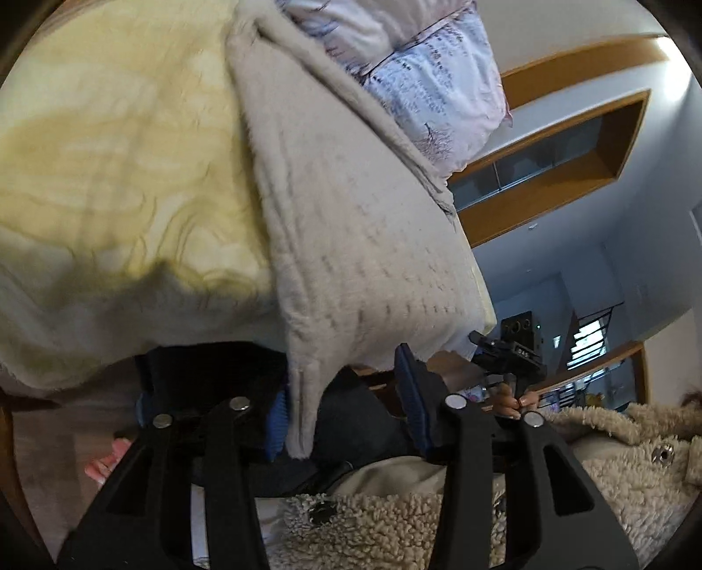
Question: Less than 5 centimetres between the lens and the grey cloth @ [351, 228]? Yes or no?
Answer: no

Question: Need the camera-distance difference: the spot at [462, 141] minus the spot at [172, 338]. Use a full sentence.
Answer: Measured from the camera, the spot at [462, 141] sits behind the spot at [172, 338] by 48.0 centimetres.

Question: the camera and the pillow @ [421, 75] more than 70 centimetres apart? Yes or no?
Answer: no

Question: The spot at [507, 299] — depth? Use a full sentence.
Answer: Looking through the camera, the spot at [507, 299] is about 411.6 centimetres away.

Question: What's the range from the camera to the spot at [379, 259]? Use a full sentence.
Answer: The spot at [379, 259] sits 12.7 centimetres from the camera.

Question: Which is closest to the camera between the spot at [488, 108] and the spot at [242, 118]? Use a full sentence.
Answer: Looking at the spot at [488, 108] and the spot at [242, 118], what sits nearer the lens is the spot at [242, 118].

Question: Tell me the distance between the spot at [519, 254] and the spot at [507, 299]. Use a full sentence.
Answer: The 3D distance between the spot at [519, 254] and the spot at [507, 299] comes to 226.1 centimetres.

